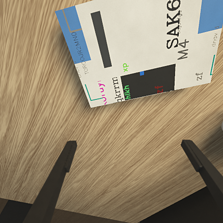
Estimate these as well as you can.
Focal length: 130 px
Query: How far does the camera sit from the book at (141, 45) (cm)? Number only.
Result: 16.5
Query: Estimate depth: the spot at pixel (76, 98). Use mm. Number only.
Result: 243
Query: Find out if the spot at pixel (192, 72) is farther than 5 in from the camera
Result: yep
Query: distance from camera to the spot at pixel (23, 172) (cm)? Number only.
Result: 36.6
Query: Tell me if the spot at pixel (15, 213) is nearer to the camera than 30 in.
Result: nope
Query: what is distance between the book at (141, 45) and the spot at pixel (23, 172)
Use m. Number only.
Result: 0.435
